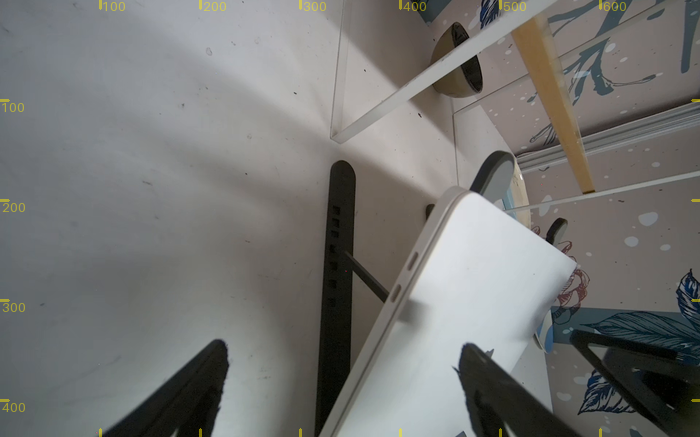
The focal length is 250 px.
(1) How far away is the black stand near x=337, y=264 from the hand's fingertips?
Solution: 11.2 centimetres.
